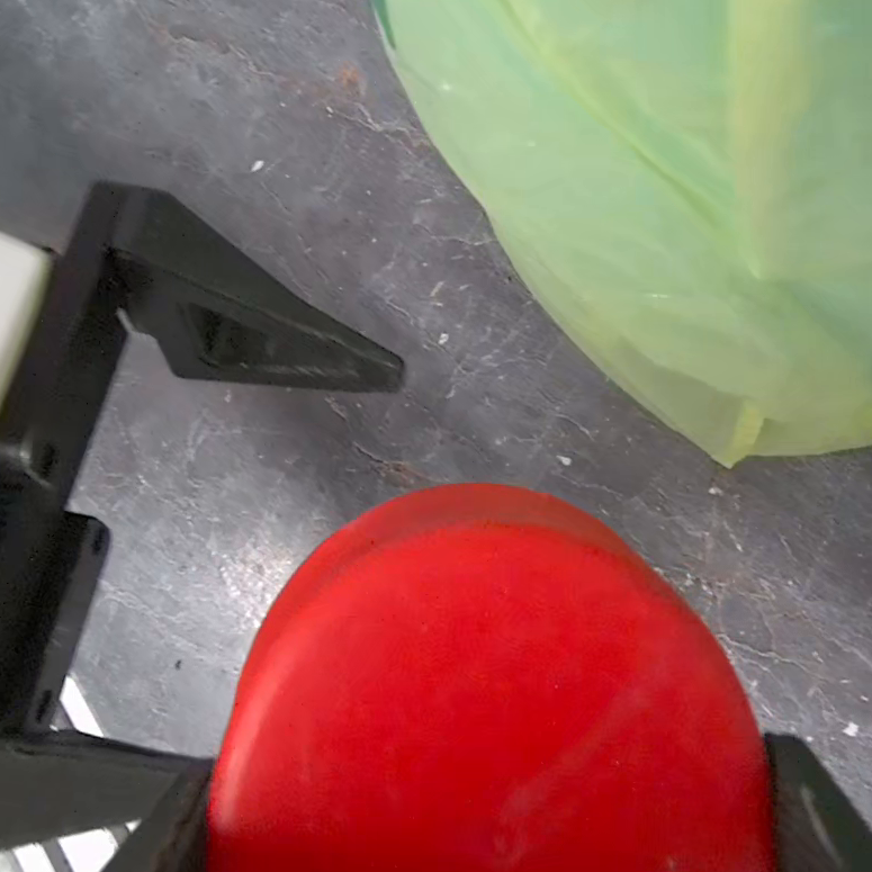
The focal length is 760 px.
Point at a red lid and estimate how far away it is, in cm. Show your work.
Pixel: (487, 826)
Opposite edges: (214, 787), (767, 784)
Size in pixels = √((767 - 214)² + (787 - 784)²) = 553 px
Real size ≈ 6.0 cm
Distance from the camera = focal length × real size / size in pixels = 760 × 6.0 / 553 = 8.2 cm
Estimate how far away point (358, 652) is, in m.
0.079
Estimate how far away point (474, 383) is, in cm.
32.0
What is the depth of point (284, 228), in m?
0.355
